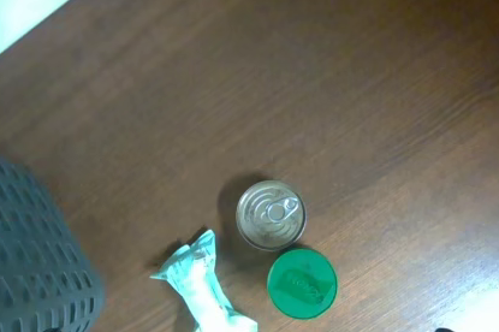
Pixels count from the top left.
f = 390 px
Someone named the side of the teal packet @ x=188, y=273 that the green-lidded jar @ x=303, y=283 is on and got it right. Which side did they name, left or right? Answer: right
Which would be the incorrect pick if the instruction was 'take the one on the left in this view', the green-lidded jar or the teal packet @ x=188, y=273? Answer: the green-lidded jar
